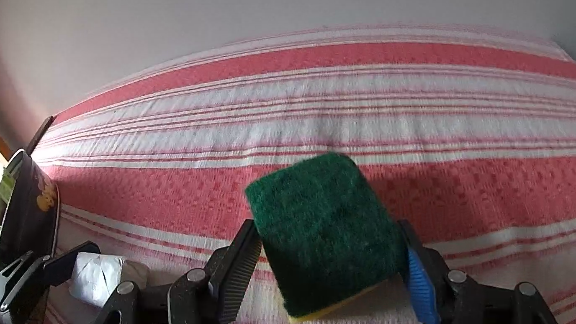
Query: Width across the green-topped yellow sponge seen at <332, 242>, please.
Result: 5.3 centimeters
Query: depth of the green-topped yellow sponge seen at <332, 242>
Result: 9.8 centimeters
